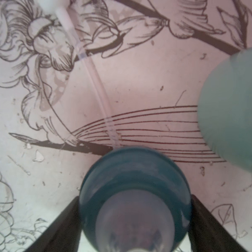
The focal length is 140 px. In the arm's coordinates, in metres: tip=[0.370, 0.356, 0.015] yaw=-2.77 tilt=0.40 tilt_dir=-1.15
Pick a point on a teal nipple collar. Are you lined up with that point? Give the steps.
Teal nipple collar: pixel (133, 174)
Where the gripper would land: (135, 201)
Offset right in the picture ≈ 0.000 m
Offset up in the picture ≈ 0.029 m
Picture right, in the arm's axes = (cos(yaw), sin(yaw)) = (cos(-2.77), sin(-2.77)) = (-0.932, -0.363)
Picture up, in the arm's axes = (-sin(yaw), cos(yaw)) = (0.363, -0.932)
Move = offset right × picture right + offset up × picture up = 0.000 × (-0.932, -0.363) + 0.029 × (0.363, -0.932) = (0.011, -0.027) m
Goal = tip + move = (0.370, 0.356) + (0.011, -0.027) = (0.381, 0.329) m
Distance to move = √(0.011² + (-0.027)²) = 0.029 m
Lined up (within 0.02 m)? 0.029 ≥ 0.02, so no
